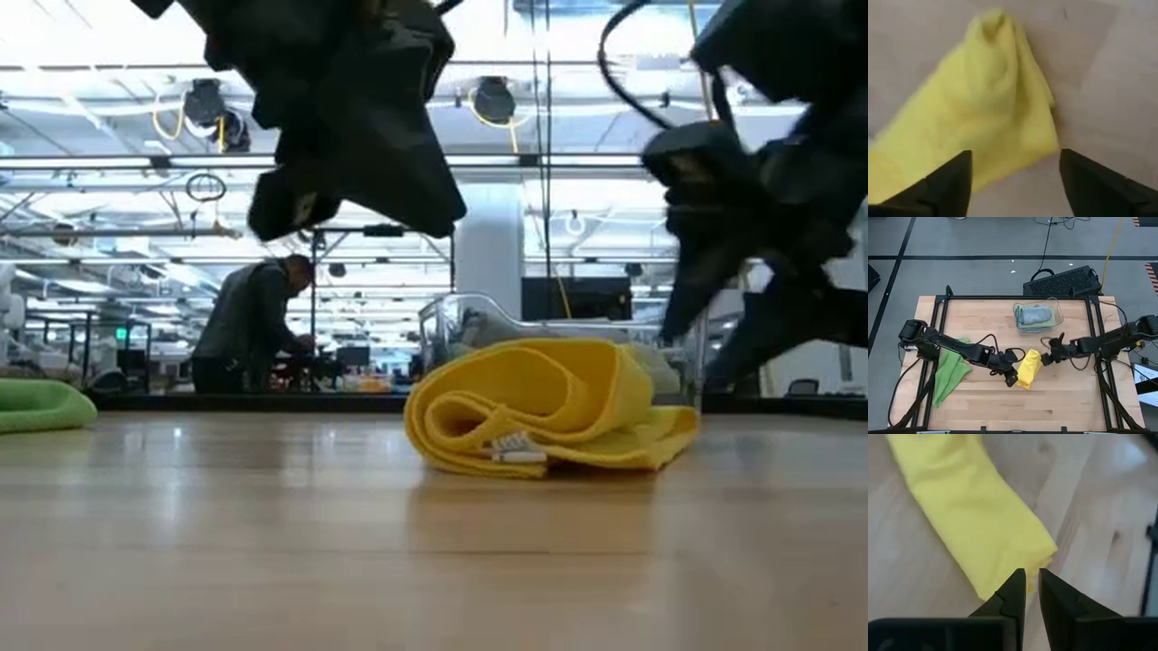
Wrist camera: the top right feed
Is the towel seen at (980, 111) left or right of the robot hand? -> left
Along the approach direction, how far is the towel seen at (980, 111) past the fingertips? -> 4.0 centimeters
